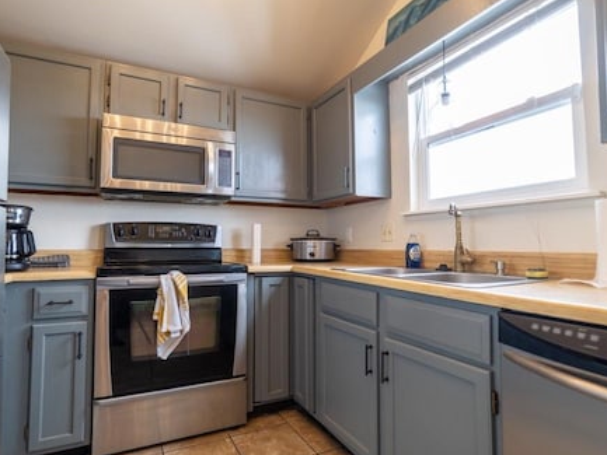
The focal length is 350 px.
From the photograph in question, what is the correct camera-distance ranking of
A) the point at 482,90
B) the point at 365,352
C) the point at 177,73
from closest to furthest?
the point at 365,352, the point at 482,90, the point at 177,73

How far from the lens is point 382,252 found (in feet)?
7.85

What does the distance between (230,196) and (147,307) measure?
0.89m

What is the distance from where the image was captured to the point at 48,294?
1.65 meters

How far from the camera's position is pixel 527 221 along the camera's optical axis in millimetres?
1584

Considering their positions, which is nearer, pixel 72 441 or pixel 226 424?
pixel 72 441

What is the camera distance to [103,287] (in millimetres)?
1730

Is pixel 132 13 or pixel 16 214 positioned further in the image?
pixel 132 13

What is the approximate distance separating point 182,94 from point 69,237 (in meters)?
1.19

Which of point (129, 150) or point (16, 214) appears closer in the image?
point (16, 214)

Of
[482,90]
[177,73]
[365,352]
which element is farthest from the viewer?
[177,73]

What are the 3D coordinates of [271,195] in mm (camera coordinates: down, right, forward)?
(-239, -248, 2591)

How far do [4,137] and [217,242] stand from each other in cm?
146

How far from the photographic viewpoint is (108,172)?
1987 millimetres

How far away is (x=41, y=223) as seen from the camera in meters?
2.15

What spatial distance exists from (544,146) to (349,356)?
130cm

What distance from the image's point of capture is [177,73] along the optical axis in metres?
2.42

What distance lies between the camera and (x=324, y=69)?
9.00 feet

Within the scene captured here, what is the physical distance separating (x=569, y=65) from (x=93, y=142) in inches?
96.5

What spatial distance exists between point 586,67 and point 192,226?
2186mm

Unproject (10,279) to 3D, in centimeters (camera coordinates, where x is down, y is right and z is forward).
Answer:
(24, -136, 156)

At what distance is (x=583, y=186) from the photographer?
1424 millimetres

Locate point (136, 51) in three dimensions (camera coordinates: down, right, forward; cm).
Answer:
(-116, -110, 225)
